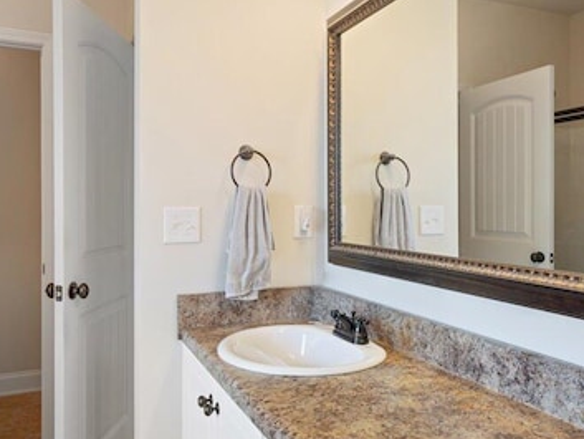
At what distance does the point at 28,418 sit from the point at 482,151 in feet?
9.39

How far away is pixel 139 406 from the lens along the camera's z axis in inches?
62.7

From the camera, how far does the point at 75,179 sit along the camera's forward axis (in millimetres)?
1748

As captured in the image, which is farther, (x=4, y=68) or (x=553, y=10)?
(x=4, y=68)

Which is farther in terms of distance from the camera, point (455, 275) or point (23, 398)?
point (23, 398)

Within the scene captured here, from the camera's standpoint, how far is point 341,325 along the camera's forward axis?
4.87 ft

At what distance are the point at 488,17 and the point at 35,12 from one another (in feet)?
7.02

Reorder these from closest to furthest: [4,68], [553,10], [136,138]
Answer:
[553,10], [136,138], [4,68]

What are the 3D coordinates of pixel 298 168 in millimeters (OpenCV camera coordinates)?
(21, -188, 1787)

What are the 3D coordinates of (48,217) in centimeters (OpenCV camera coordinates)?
(-117, -1, 231)

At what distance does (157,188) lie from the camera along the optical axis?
1571 millimetres

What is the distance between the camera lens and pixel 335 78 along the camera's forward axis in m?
1.73

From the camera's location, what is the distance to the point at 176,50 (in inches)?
62.5

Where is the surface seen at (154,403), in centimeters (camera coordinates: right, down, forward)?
(-46, 61, 161)

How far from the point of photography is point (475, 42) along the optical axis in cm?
120

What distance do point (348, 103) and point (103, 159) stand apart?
1023mm

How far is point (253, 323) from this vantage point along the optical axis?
66.6 inches

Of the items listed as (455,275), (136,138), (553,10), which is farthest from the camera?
(136,138)

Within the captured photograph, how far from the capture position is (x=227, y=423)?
1.18 m

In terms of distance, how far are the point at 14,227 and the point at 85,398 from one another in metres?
1.76

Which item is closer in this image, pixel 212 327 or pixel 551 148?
pixel 551 148

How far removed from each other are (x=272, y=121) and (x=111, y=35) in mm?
857

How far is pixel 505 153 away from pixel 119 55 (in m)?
1.67
